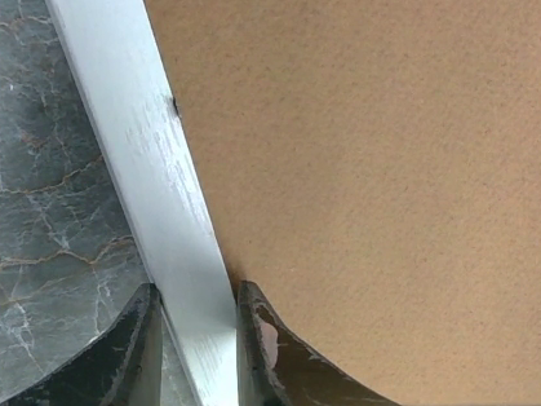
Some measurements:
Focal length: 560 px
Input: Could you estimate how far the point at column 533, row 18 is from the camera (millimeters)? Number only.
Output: 165
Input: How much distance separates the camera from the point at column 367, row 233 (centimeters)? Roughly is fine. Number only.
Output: 17
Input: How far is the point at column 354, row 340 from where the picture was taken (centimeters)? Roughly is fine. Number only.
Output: 18
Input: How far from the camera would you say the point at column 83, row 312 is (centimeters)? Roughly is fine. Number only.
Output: 15
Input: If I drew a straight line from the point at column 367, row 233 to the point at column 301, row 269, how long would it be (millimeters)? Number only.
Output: 22
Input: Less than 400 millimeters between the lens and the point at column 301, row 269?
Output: yep
